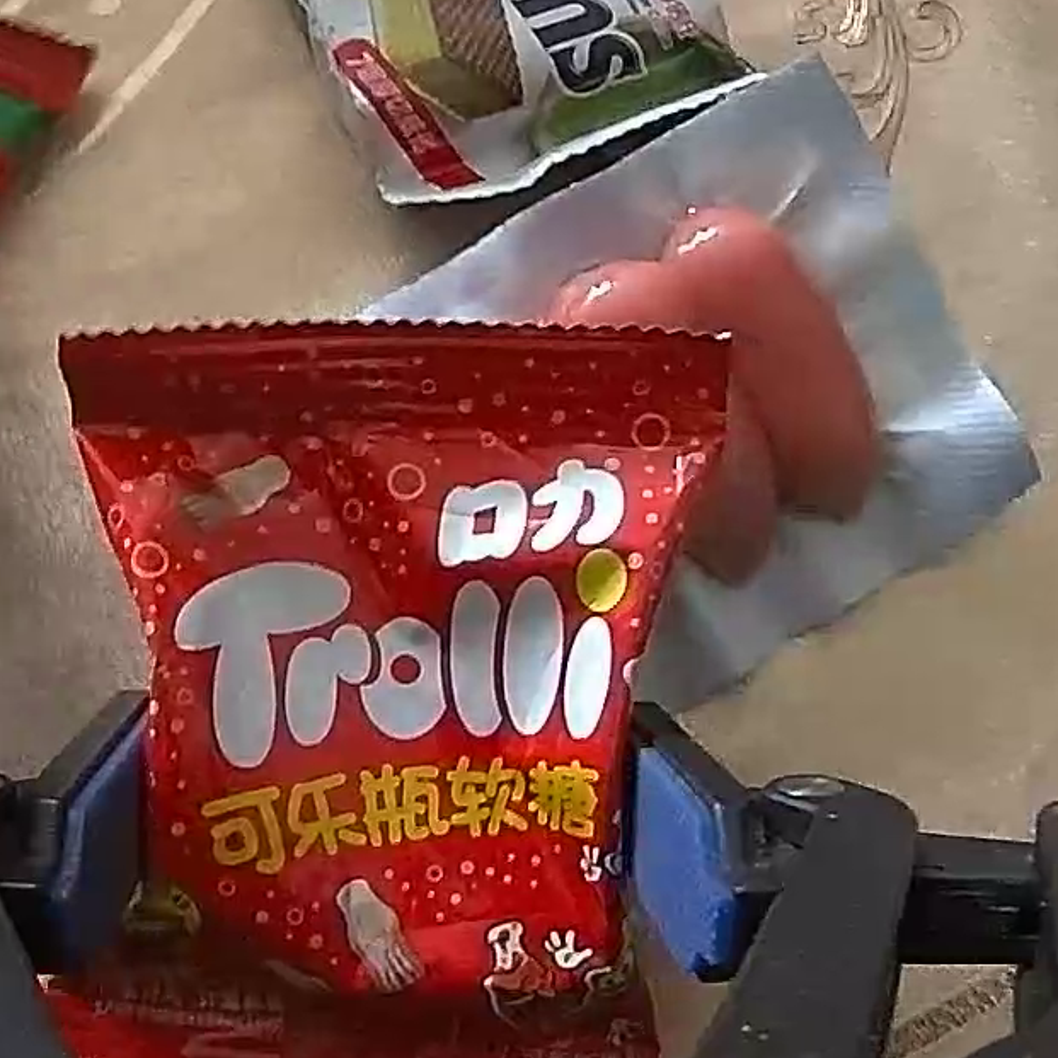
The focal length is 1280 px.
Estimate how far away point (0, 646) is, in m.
0.164
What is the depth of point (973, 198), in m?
0.179
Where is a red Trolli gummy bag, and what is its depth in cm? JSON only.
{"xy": [391, 547], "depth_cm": 13.1}
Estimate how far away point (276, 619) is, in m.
0.130
